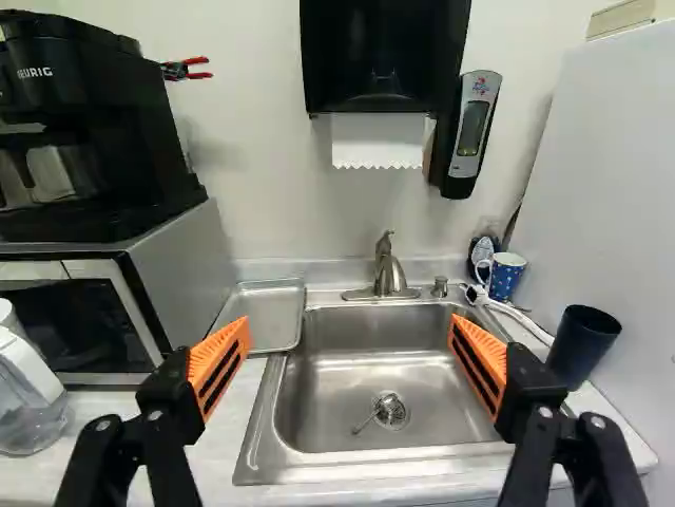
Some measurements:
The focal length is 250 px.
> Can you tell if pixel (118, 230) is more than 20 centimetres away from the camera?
Yes.
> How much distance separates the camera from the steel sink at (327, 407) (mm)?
716
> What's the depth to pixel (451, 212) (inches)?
32.4
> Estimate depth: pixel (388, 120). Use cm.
52.8
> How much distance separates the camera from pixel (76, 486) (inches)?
3.0
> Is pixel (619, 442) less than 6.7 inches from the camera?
Yes.
